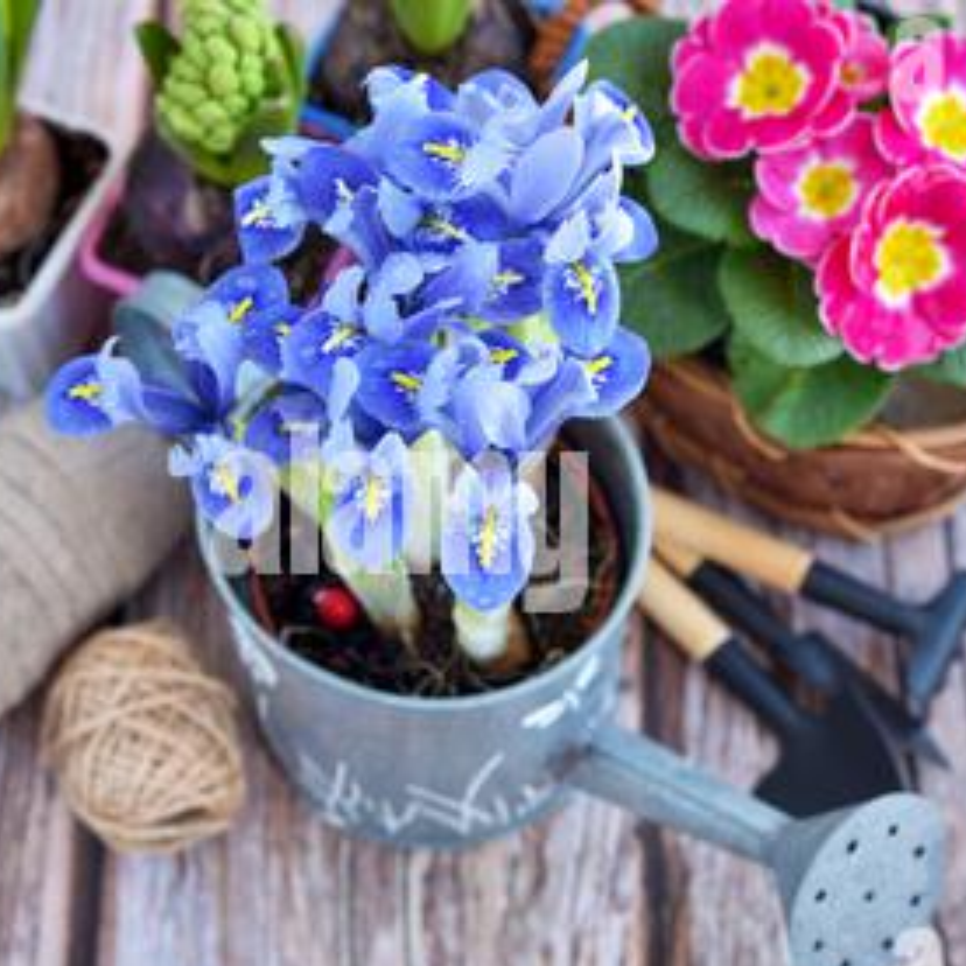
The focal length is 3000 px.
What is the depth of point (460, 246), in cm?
69.8
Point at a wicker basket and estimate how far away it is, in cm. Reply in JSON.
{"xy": [918, 453], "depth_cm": 88.3}
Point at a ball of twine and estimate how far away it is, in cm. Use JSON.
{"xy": [145, 740], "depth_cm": 90.3}
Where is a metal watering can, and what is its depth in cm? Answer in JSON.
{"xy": [565, 743], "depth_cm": 86.6}
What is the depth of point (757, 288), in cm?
86.6
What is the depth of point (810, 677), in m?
0.940
